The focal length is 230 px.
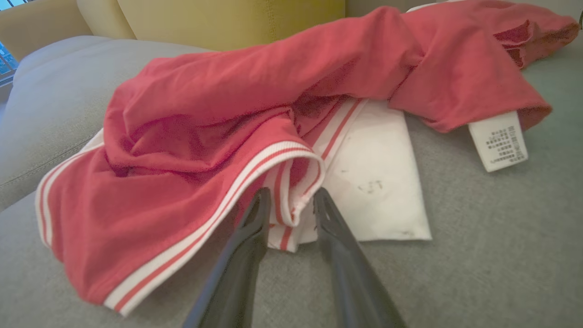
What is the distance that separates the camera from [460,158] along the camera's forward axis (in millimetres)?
149

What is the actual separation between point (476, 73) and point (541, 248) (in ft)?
0.334

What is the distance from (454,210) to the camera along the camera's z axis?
123 mm

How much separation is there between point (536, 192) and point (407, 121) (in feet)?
0.301

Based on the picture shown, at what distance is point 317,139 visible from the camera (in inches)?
6.31

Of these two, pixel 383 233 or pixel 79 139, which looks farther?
pixel 79 139

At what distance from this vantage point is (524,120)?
0.137 meters

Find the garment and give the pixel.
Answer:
(254, 91)

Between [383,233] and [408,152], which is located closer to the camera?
[383,233]

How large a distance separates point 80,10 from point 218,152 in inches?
94.29

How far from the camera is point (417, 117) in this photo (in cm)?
18.4

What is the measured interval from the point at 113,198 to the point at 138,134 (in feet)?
0.150

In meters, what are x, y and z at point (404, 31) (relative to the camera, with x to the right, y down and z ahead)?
(0.071, -0.083, 0.142)

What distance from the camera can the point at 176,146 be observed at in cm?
14.2

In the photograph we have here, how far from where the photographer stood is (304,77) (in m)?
0.134

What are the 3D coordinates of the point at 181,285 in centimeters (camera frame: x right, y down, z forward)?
(-5.5, 6.1, 10.9)

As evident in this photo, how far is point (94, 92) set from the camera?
0.452 meters

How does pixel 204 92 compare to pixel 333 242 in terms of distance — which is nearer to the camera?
pixel 333 242
